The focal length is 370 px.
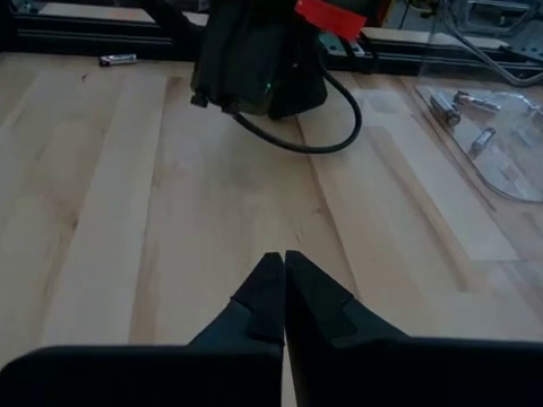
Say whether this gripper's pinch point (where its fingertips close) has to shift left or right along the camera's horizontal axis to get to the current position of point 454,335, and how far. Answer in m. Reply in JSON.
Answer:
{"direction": "right", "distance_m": 0.107}

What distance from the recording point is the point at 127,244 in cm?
23.6

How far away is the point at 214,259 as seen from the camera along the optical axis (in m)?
0.239

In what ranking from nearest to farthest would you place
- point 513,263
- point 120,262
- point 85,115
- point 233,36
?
point 120,262, point 233,36, point 513,263, point 85,115

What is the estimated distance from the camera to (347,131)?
0.380 metres

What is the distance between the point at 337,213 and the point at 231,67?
0.133 metres

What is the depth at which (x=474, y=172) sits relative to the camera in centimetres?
35.9

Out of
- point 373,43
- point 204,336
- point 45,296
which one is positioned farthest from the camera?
point 373,43

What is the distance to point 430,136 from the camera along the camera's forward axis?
39.7cm

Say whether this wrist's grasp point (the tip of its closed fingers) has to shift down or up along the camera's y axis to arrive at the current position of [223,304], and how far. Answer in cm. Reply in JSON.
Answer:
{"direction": "down", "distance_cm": 4.1}

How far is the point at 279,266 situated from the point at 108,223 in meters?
0.190

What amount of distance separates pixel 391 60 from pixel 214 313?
420 millimetres

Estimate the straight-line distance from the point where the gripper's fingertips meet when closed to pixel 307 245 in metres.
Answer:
0.153

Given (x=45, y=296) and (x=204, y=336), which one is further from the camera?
(x=45, y=296)

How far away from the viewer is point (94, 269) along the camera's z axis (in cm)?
21.8

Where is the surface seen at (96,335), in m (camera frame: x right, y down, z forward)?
(-0.094, 0.071, 0.189)

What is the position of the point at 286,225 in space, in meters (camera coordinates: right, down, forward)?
(0.011, 0.016, 0.272)

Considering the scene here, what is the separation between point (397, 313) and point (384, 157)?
16.7 cm

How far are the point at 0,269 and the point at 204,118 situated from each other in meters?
0.219

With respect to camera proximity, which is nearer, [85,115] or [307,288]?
[307,288]

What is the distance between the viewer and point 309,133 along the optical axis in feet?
1.200

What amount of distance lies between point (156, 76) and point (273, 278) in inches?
15.22

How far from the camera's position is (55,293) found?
202 mm

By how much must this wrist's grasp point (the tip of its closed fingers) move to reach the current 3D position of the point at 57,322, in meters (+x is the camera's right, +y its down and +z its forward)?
(-0.118, 0.046, 0.081)

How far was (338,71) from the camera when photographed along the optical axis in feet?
1.586

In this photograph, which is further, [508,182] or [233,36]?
[508,182]

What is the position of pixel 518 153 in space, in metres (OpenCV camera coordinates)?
(0.250, -0.051, 0.395)
